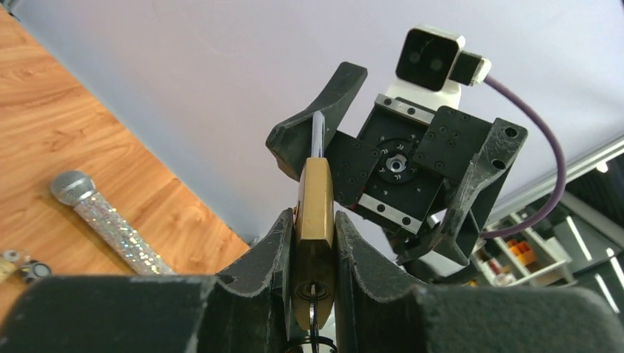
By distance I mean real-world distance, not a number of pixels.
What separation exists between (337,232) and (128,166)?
62.4 centimetres

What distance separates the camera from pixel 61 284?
3.5 cm

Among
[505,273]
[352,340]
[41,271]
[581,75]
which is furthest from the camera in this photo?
[505,273]

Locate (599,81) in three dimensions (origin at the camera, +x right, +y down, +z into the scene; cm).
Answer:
(61.1, -20.3, 66.3)

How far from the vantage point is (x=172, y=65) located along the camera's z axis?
693 mm

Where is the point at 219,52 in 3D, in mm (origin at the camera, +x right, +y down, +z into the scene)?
(-194, -261, 677)

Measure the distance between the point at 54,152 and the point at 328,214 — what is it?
576mm

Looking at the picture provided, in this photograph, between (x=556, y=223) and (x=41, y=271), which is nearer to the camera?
(x=41, y=271)

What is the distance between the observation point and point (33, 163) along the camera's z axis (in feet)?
1.549

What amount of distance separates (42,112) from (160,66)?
0.239m

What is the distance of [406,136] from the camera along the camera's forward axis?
250 millimetres

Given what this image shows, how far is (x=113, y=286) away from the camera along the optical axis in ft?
0.112

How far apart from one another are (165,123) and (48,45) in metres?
0.274

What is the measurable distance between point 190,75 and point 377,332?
745 millimetres

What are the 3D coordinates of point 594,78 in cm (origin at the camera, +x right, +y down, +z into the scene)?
(59.8, -20.8, 66.0)

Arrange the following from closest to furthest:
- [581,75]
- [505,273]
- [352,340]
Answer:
[352,340], [581,75], [505,273]

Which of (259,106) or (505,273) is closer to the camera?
(259,106)

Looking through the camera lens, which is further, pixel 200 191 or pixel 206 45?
pixel 200 191

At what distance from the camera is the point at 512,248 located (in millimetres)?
4254

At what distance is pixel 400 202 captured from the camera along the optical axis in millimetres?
234

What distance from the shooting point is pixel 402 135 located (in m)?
0.251

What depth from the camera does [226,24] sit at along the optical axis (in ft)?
2.143

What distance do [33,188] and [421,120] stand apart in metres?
0.522
